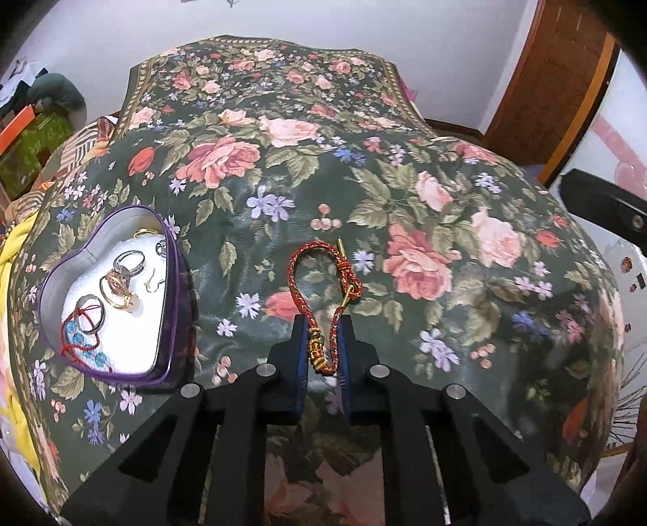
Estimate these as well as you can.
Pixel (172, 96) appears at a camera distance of 34.5 cm.
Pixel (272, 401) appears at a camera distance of 6.7 cm.
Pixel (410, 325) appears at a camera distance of 13.8 cm.
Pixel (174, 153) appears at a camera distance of 15.6 cm.
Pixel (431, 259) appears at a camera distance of 16.5 cm.
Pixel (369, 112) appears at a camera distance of 49.7 cm.
